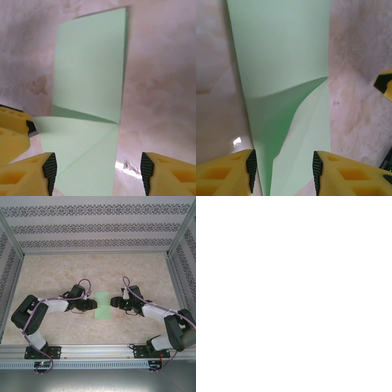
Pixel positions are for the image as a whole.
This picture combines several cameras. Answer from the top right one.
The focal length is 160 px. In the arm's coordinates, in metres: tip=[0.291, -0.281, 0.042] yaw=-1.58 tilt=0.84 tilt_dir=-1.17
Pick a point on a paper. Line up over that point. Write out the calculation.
Paper: at (278, 61)
Spot straight below the gripper: (258, 144)
Gap right in the image ~ 0.017 m
Gap up in the image ~ 0.057 m
Image right, in the arm's axes = (cos(yaw), sin(yaw)) = (cos(-1.58), sin(-1.58)) = (-0.009, -1.000)
Image up, in the arm's axes = (-sin(yaw), cos(yaw)) = (1.000, -0.009)
Move = gap right * image right + gap up * image up = 0.017 * (-0.009, -1.000) + 0.057 * (1.000, -0.009) = (0.057, -0.018) m
Goal = tip + move = (0.291, -0.281) + (0.057, -0.018) = (0.348, -0.299) m
Distance to move = sqrt(0.057**2 + (-0.018)**2) = 0.060 m
Lined up before the move (within 0.02 m)? 0.060 >= 0.02, so no
